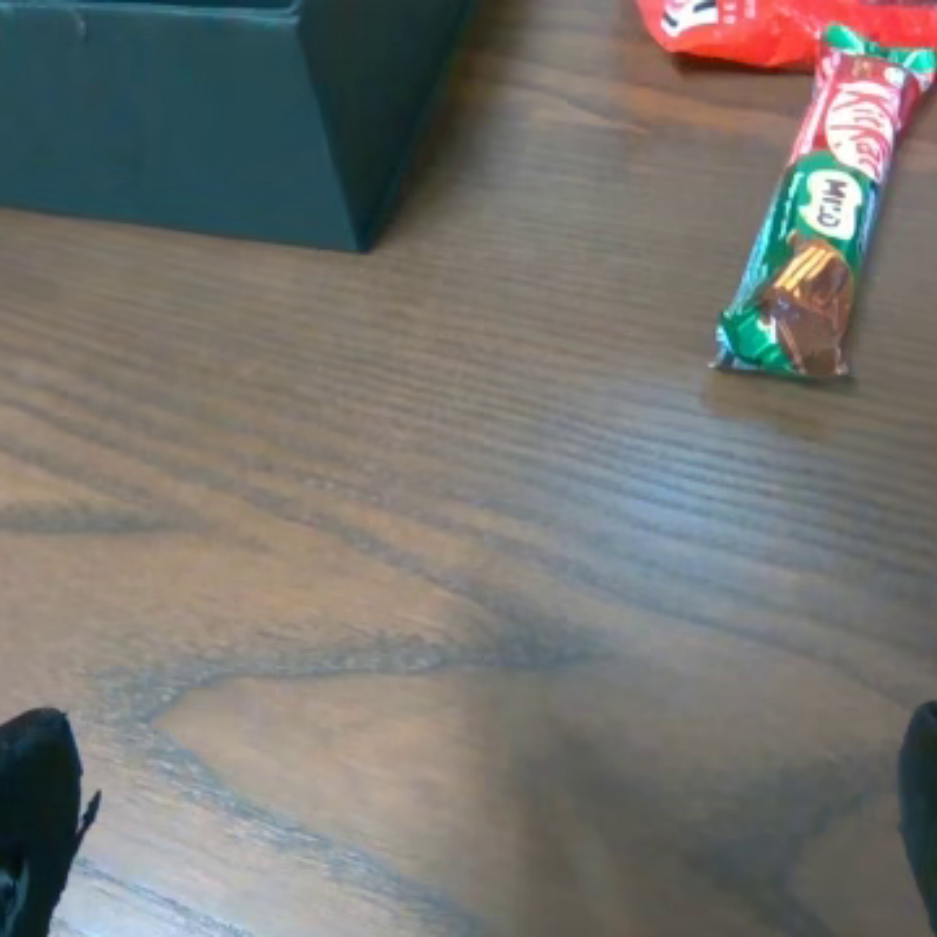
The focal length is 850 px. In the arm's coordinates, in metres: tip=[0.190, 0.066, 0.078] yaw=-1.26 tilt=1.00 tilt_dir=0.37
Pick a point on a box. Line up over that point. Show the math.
Box: at (199, 115)
Going straight down, the gripper lands at: (515, 877)
Error right in the picture ≈ -0.079 m
Error up in the picture ≈ 0.179 m
Picture right, in the arm's axes = (cos(yaw), sin(yaw)) = (cos(-1.26), sin(-1.26)) = (0.306, -0.952)
Picture up, in the arm's axes = (-sin(yaw), cos(yaw)) = (0.952, 0.306)
Move = error right × picture right + error up × picture up = -0.079 × (0.306, -0.952) + 0.179 × (0.952, 0.306) = (0.146, 0.130) m
New position = tip + move = (0.190, 0.066) + (0.146, 0.130) = (0.336, 0.196) m
Length of the move = √(0.146² + 0.130²) = 0.195 m
Lined up already (within 0.02 m)? 0.195 ≥ 0.02, so no
